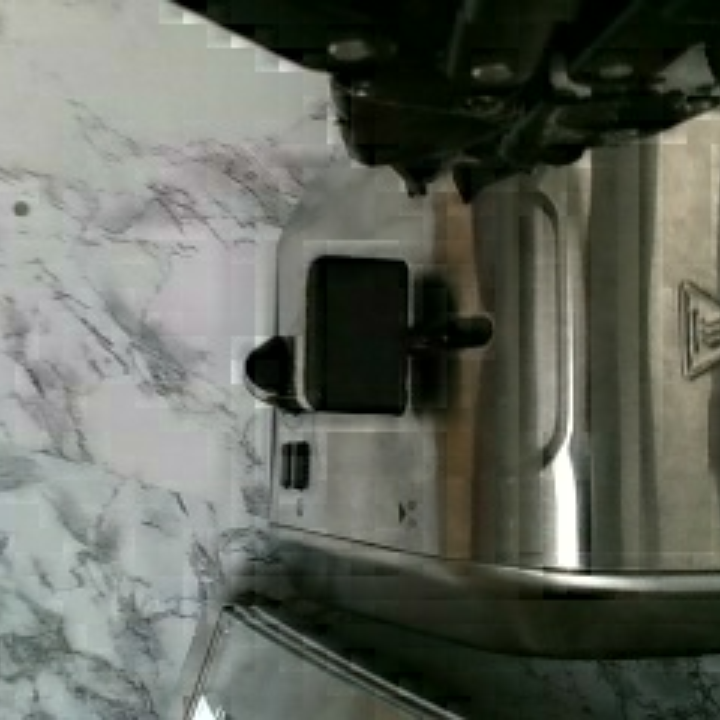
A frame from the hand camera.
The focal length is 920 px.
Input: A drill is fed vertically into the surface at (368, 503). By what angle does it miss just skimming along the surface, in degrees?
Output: 2
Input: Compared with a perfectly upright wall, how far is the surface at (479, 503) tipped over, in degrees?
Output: 36
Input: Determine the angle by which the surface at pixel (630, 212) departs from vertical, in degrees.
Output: 74
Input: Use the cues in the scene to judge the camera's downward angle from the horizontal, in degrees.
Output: 68
